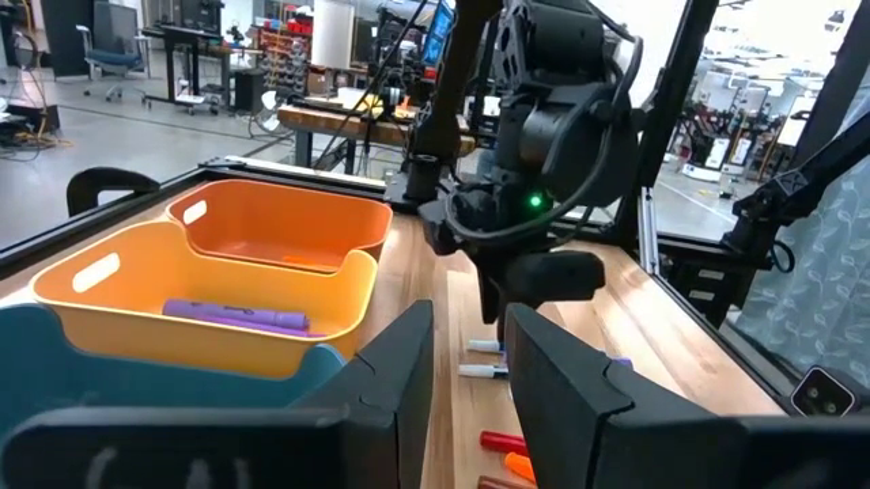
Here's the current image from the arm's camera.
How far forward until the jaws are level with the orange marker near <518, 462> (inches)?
5.5 inches.
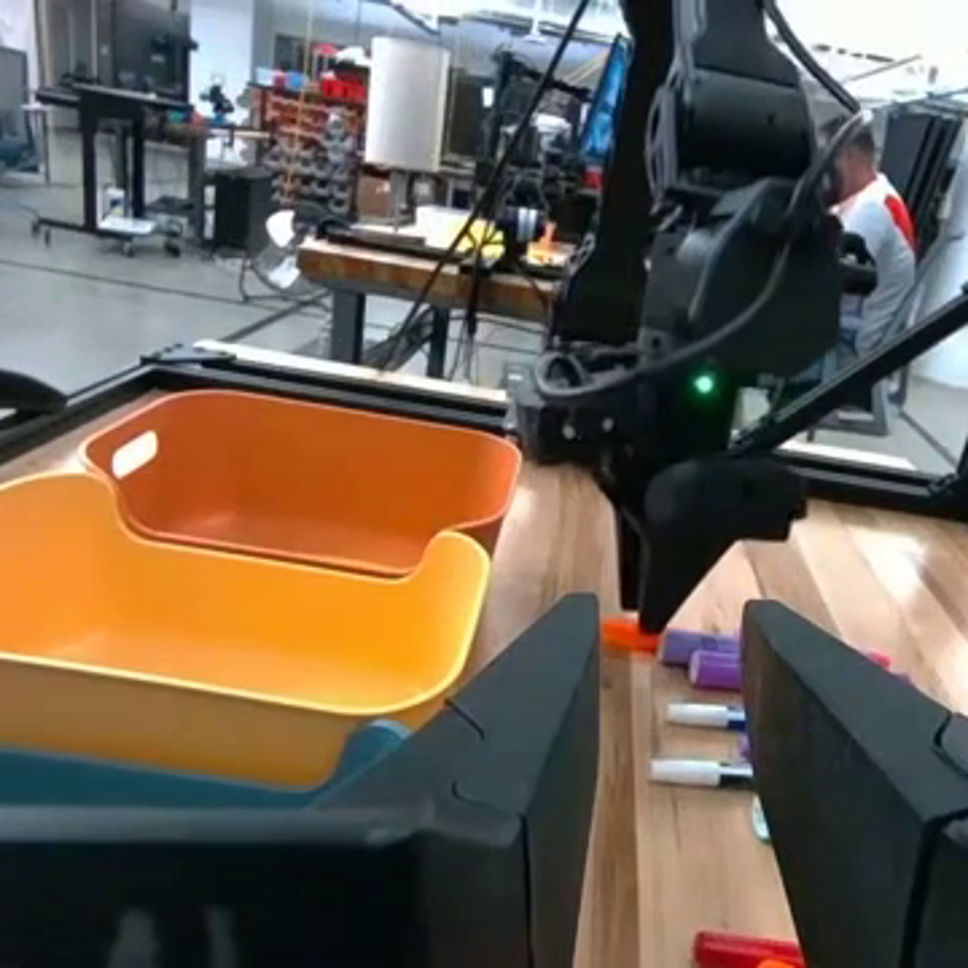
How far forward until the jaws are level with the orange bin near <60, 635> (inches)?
10.0 inches.
